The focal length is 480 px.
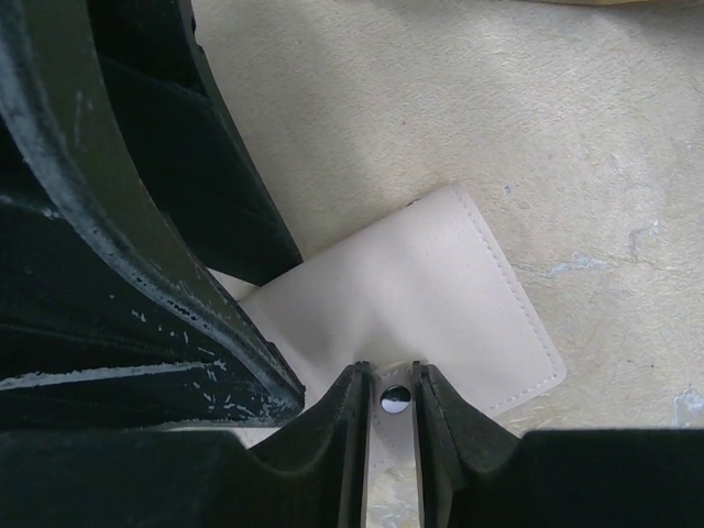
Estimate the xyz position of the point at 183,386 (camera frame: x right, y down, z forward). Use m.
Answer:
(-0.038, 0.028, 0.111)

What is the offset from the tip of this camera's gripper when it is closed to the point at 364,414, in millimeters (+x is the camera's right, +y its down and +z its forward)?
(-9, -2, -31)

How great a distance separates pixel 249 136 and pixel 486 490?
150 mm

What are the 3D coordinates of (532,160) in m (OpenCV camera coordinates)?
(0.062, -0.035, 0.158)

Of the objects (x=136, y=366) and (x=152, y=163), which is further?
(x=152, y=163)

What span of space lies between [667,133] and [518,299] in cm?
7.6

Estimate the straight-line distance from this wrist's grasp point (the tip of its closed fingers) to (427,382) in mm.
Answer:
27

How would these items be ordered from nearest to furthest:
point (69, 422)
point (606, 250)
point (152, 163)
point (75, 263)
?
point (75, 263)
point (69, 422)
point (152, 163)
point (606, 250)

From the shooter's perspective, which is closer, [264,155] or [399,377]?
[399,377]

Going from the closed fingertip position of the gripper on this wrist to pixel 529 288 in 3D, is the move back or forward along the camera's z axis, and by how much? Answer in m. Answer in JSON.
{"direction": "forward", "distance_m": 0.021}

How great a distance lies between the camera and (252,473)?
4.1 centimetres

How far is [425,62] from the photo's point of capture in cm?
15.6

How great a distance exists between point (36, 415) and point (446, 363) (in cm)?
10.5

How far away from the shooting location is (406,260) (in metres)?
0.151

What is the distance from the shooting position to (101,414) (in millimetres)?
108

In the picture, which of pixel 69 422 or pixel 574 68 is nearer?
pixel 69 422

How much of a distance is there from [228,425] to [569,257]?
12.3 centimetres

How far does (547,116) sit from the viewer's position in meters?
0.154

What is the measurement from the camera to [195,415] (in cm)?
11.9

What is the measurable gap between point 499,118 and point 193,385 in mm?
123

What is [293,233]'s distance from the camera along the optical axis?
6.90 inches

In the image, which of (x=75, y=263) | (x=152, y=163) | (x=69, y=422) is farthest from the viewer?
(x=152, y=163)

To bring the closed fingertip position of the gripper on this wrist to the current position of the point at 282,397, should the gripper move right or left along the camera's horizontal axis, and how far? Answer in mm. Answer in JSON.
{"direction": "left", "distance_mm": 30}

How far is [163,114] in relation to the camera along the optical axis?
128 millimetres

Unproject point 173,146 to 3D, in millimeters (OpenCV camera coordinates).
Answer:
(-48, -31, 133)

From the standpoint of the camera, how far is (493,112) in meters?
0.156

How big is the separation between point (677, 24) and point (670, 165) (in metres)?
0.044
